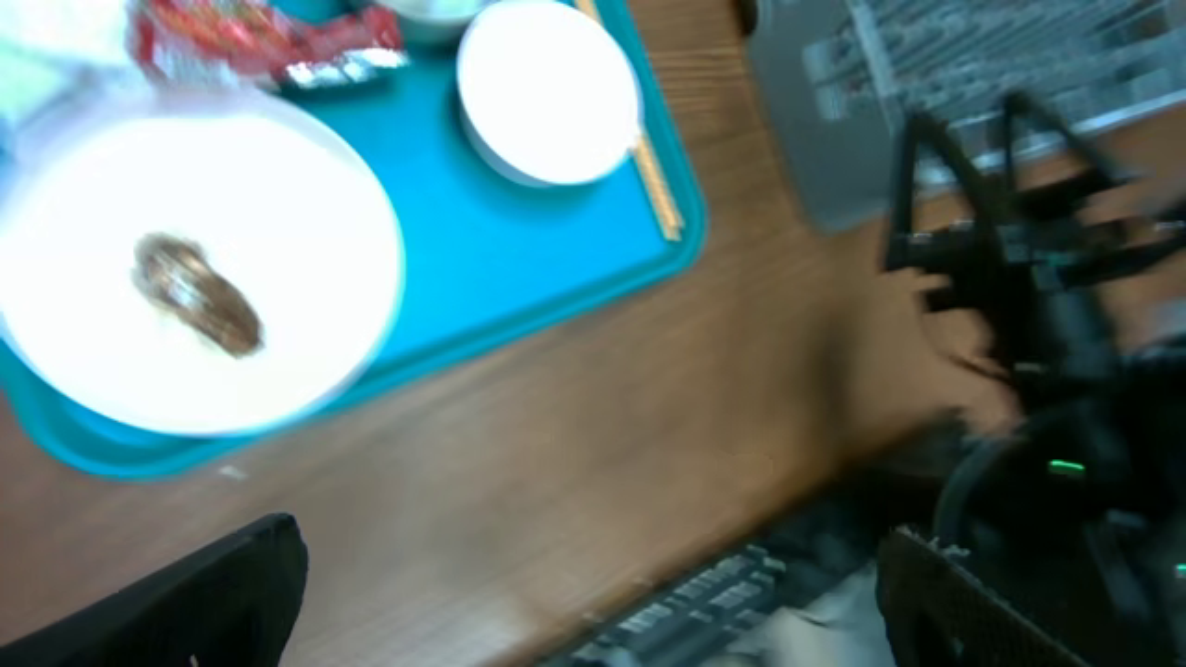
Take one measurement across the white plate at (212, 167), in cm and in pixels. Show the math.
Actual size ≈ 17.9 cm
Edge pixels: (201, 93), (201, 434)
Size in pixels = 434 − 93 = 341 px
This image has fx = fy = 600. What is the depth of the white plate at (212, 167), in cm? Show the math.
Distance from the camera = focal length × actual size ÷ size in pixels = 600 × 17.9 ÷ 341 = 31.5 cm
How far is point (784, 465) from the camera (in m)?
0.468
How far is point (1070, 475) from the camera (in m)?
0.303
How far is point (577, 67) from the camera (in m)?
0.389
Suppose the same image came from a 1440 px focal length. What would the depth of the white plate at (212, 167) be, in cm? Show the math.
Distance from the camera = focal length × actual size ÷ size in pixels = 1440 × 17.9 ÷ 341 = 75.6 cm
